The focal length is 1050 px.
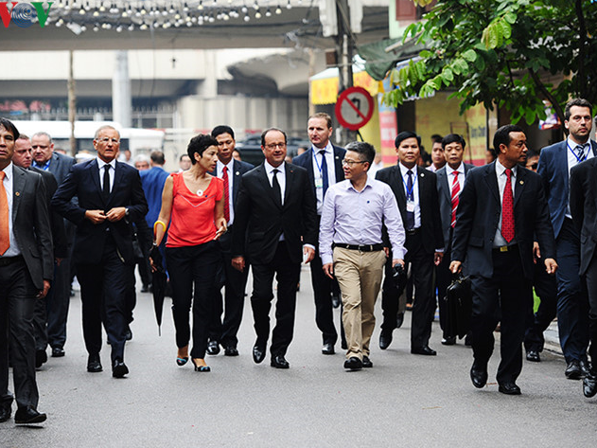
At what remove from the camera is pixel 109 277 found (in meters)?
9.11

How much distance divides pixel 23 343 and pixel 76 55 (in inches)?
2192

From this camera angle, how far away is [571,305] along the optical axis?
8.67 metres

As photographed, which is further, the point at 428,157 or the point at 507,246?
the point at 428,157

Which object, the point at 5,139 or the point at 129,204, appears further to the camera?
the point at 129,204

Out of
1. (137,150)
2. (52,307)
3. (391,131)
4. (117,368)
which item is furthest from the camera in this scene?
(137,150)

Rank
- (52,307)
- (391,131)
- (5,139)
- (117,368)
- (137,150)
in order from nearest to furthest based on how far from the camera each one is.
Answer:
(5,139), (117,368), (52,307), (391,131), (137,150)

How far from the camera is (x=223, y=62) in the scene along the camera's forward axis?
5652 cm

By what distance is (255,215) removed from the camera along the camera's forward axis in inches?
372

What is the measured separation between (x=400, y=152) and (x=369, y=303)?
5.87ft

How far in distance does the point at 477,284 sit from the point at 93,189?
3426mm

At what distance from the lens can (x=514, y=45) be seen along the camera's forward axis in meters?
10.9

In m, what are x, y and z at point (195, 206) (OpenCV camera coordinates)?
(-0.90, -0.16, 9.17)

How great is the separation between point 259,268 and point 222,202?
0.69 meters

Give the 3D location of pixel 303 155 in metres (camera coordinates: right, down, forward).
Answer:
(0.05, -0.68, 10.50)

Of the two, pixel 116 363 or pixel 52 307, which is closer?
pixel 116 363

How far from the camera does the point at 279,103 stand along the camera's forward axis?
59198mm

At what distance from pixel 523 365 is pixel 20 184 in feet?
15.2

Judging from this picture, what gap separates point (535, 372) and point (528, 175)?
1.83 m

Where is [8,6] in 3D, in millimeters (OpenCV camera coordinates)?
(-4437, -3325, 16042)

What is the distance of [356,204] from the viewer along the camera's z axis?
30.5 ft

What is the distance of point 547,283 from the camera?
31.4ft

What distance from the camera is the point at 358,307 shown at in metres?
9.14
